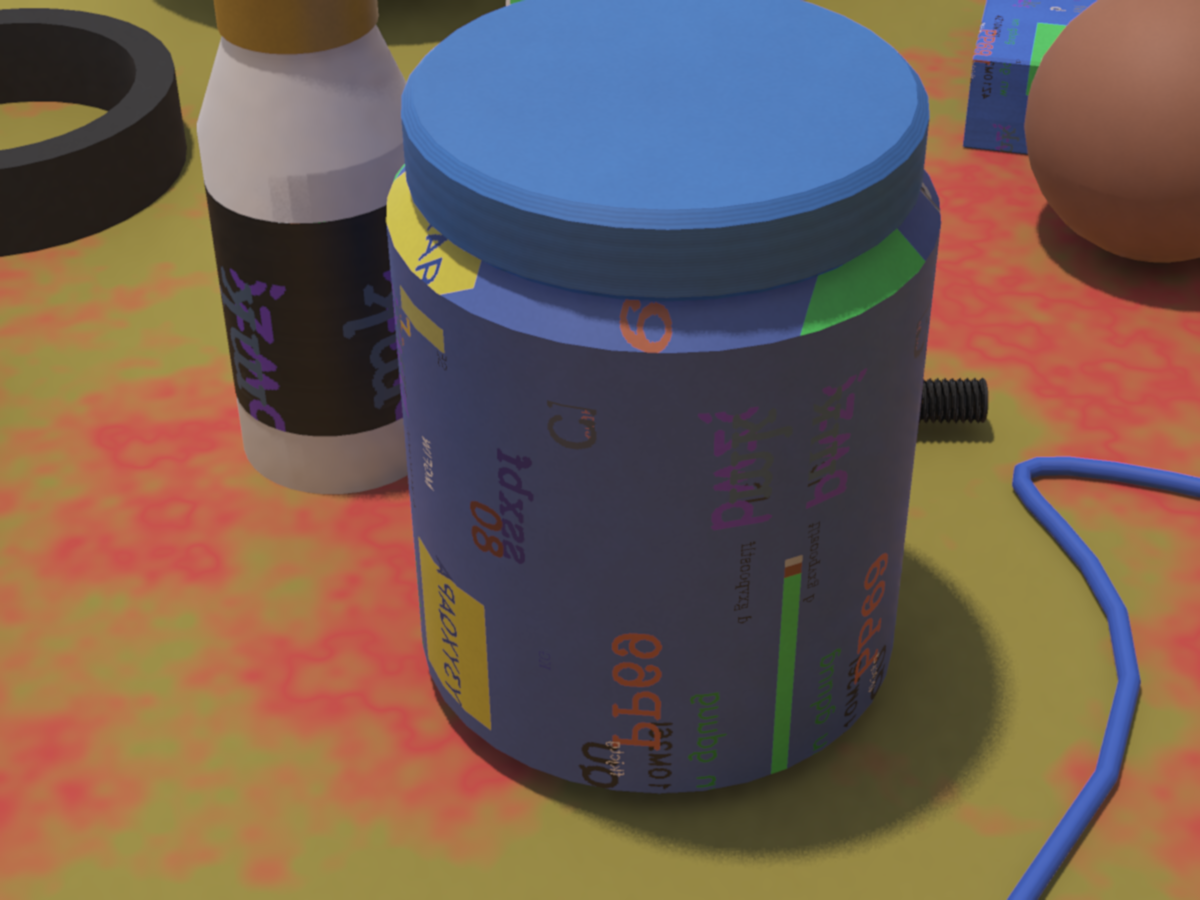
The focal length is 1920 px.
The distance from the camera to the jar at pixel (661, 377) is 27.4 centimeters.
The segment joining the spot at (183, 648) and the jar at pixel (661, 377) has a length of 13.4 centimeters.
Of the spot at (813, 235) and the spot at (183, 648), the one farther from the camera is the spot at (183, 648).
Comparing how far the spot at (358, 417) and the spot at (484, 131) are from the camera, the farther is the spot at (358, 417).
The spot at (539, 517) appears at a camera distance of 29.5 centimeters.
